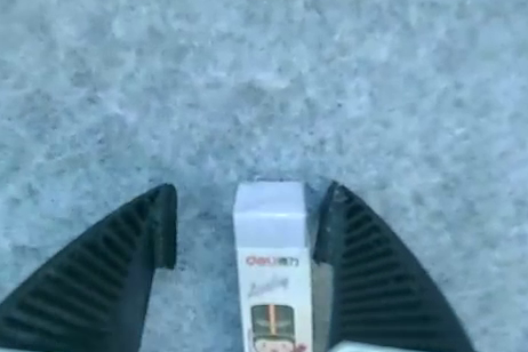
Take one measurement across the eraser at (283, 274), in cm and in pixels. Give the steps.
Actual size ≈ 1.5 cm
Endpoints: (237, 278), (310, 273)
Size in the image = √((310 - 237)² + (278 - 273)²) = 73 px
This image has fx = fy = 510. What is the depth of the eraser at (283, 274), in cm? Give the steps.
Distance from the camera = focal length · actual size / size in the image = 510 · 1.5 / 73 = 10.5 cm
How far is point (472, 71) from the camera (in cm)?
10.8
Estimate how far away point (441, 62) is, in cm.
10.8
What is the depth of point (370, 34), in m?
0.108
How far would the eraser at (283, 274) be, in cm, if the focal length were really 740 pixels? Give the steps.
Distance from the camera = focal length · actual size / size in the image = 740 · 1.5 / 73 = 15.2 cm
